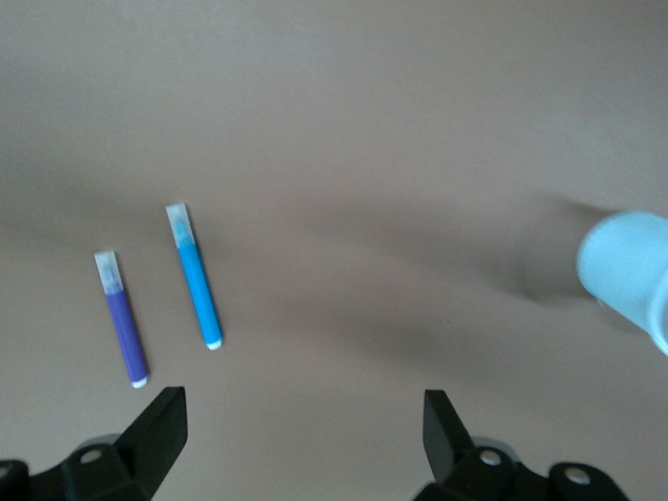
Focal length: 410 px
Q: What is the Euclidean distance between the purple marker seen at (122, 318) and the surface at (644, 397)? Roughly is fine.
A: 0.49 m
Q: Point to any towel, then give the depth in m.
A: The camera can't see the towel from here.
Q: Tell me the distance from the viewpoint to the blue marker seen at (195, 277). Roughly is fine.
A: 0.34 m
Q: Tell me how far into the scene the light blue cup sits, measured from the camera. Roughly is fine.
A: 0.28 m
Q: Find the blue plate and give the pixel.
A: I don't see the blue plate anywhere in the frame.
